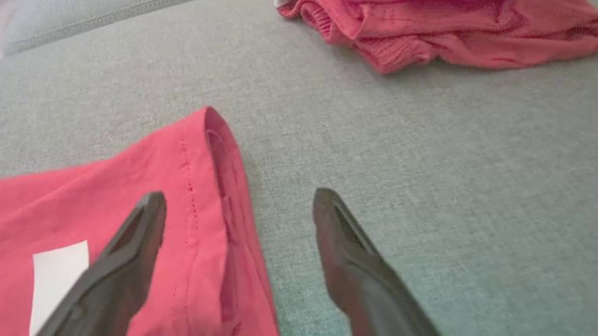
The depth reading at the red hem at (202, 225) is 13.8 cm.
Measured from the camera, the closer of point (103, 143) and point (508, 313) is point (508, 313).
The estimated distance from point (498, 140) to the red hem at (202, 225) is 14.1 cm.
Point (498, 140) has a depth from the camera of 18.8 cm.
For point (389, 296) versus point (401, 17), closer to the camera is point (389, 296).
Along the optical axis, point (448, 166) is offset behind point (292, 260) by 2.8 cm.
